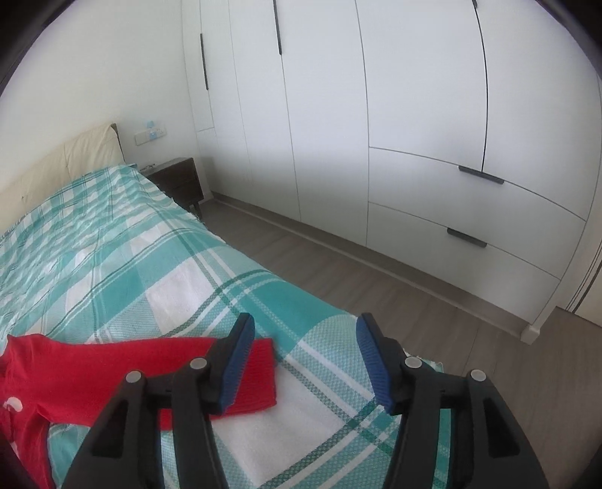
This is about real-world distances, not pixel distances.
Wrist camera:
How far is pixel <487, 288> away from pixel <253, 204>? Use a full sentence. The vector from pixel <487, 288> to pixel <253, 204> has a length of 134.4 centimeters.
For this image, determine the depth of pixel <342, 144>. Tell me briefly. The distance from the camera to pixel <342, 144> is 77.3 centimeters.
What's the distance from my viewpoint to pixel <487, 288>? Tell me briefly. The camera's distance to pixel <487, 288> comes out to 61.3 centimeters.
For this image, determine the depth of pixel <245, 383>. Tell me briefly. Along the camera's viewing axis, pixel <245, 383> is 15.3 centimeters out.
